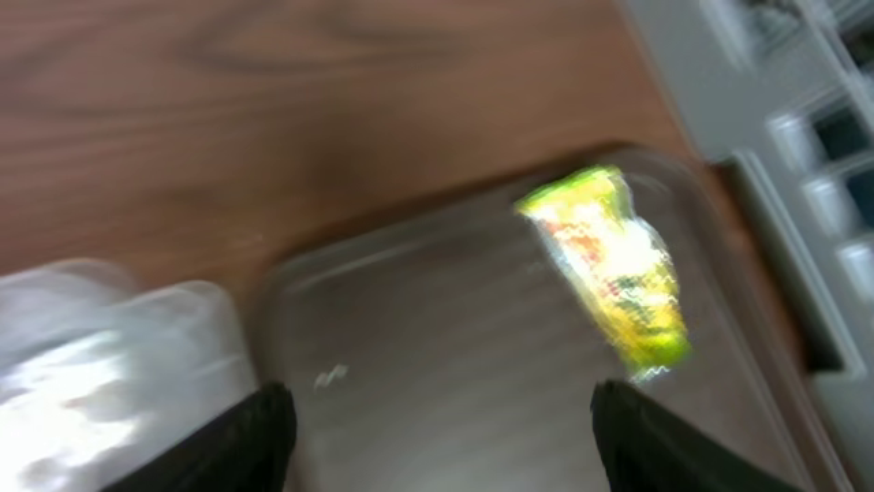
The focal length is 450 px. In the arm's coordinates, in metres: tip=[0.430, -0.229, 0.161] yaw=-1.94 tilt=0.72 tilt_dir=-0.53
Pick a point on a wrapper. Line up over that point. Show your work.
Wrapper: at (605, 246)
Where the gripper would land: (397, 375)
Gap right in the image ≈ 0.125 m
Gap up in the image ≈ 0.077 m
Image right, in the arm's axes = (cos(yaw), sin(yaw)) = (cos(-1.94), sin(-1.94)) = (-0.361, -0.933)
Image up, in the arm's axes = (-sin(yaw), cos(yaw)) = (0.933, -0.361)
Move = gap right × image right + gap up × image up = 0.125 × (-0.361, -0.933) + 0.077 × (0.933, -0.361) = (0.027, -0.144) m
Target = tip + move = (0.430, -0.229) + (0.027, -0.144) = (0.457, -0.373) m
Length of the move = √(0.027² + (-0.144)²) = 0.147 m
Lined up before the move (within 0.02 m)? 0.147 ≥ 0.02, so no
